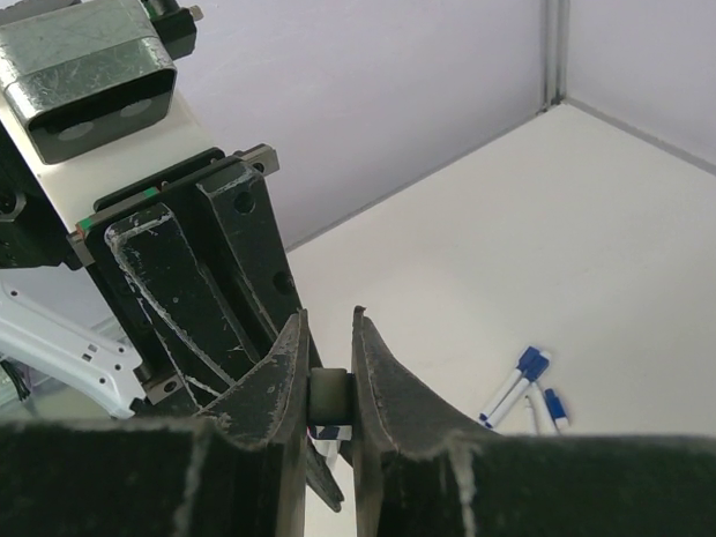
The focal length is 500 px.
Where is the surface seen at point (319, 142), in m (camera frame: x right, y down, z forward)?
(-0.062, -0.197, 0.779)

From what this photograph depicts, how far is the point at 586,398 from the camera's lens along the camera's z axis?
53.0cm

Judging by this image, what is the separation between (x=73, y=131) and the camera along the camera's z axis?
0.135 m

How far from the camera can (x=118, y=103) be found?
0.441 ft

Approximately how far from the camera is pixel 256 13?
2.058 feet

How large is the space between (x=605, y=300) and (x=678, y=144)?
0.317m

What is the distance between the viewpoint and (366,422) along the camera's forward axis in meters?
0.079

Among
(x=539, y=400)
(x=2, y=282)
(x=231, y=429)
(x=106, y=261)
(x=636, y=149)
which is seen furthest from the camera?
(x=636, y=149)

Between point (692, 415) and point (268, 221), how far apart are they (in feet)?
1.656

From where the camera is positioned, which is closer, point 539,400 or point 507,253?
point 539,400

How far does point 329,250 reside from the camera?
772 mm

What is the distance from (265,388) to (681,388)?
0.557m

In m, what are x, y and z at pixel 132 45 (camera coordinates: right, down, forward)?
(-0.059, -0.058, 0.126)

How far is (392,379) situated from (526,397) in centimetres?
49.5

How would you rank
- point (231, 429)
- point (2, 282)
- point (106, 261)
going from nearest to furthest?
point (231, 429), point (106, 261), point (2, 282)

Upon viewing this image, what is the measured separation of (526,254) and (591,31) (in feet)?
1.267

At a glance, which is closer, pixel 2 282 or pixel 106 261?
pixel 106 261

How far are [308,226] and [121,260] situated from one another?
72.1 cm

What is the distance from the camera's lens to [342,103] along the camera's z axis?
2.476ft

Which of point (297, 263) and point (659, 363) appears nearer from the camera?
point (659, 363)

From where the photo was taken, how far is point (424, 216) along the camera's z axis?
77.5 centimetres

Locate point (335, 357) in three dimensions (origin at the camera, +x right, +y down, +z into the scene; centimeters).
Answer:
(-3.0, 11.5, 64.3)

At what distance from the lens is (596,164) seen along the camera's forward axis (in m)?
0.760
